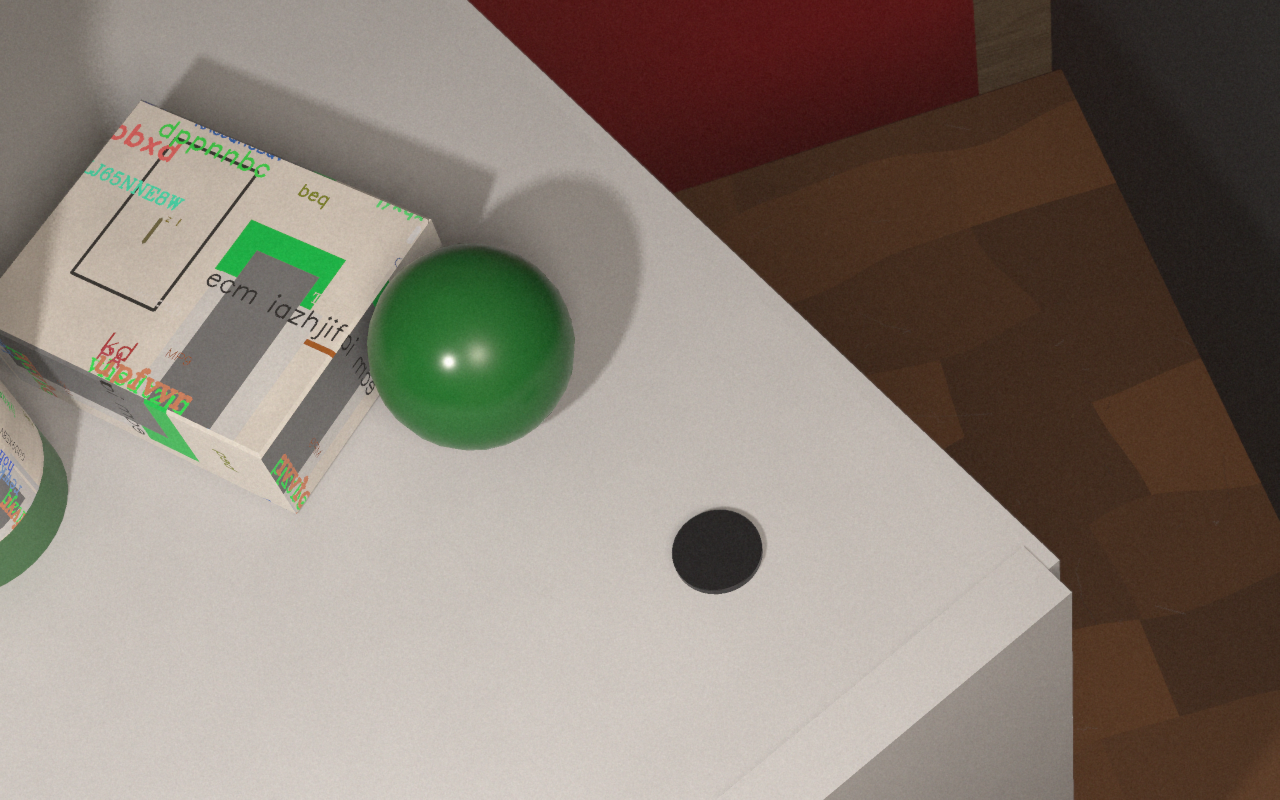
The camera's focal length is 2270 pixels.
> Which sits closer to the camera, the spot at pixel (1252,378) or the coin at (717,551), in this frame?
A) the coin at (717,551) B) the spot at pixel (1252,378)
A
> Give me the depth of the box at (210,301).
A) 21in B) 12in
A
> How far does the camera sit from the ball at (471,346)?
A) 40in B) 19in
B
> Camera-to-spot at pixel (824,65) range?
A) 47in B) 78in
A
